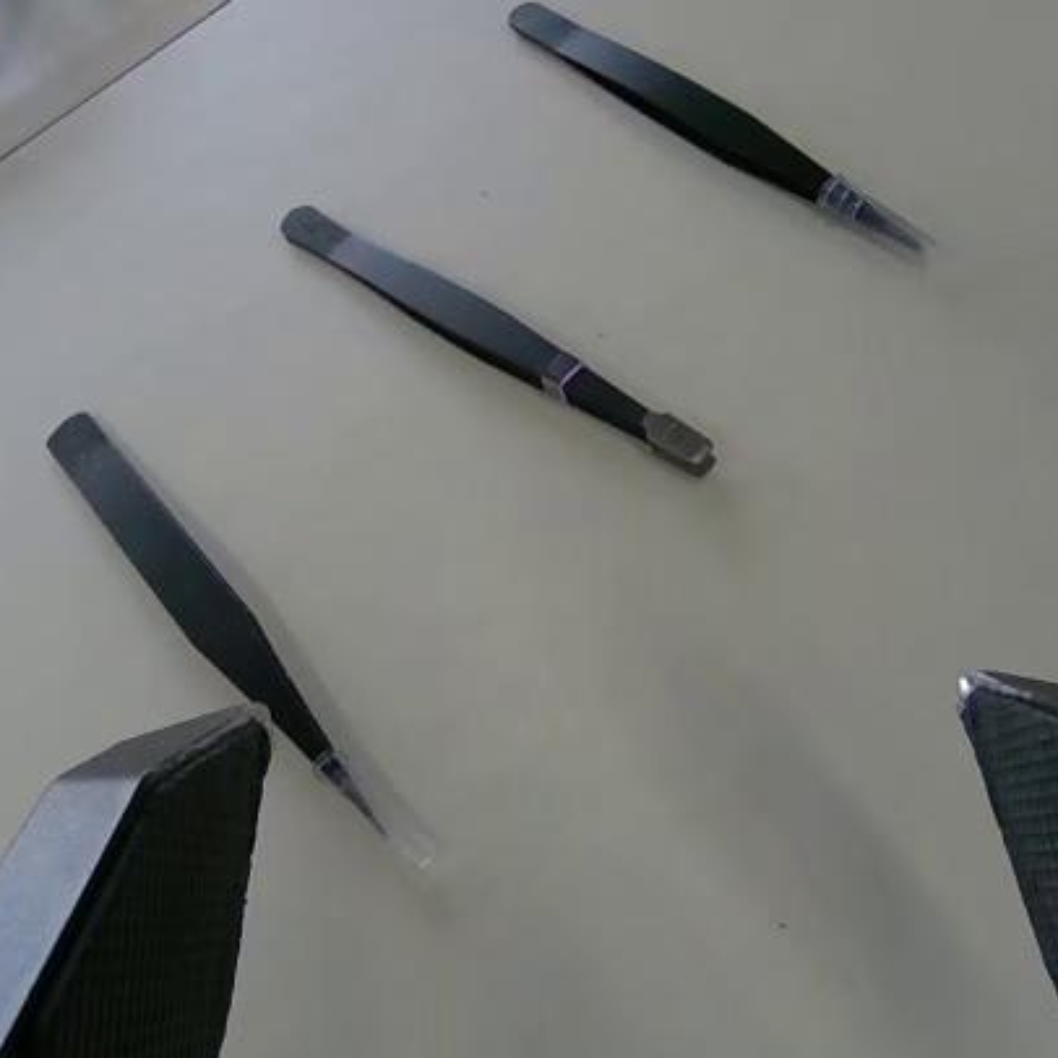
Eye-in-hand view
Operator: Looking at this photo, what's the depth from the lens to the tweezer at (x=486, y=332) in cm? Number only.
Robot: 20
